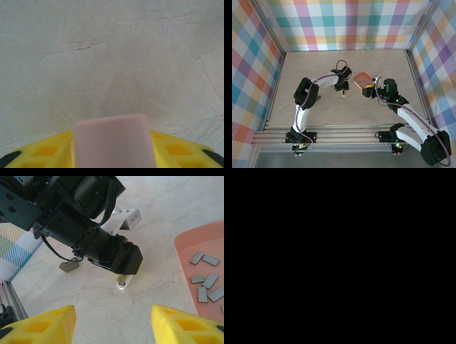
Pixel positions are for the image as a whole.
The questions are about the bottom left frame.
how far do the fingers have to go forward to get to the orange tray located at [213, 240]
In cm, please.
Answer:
19.0cm
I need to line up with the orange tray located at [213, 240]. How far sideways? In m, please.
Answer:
right: 0.200m
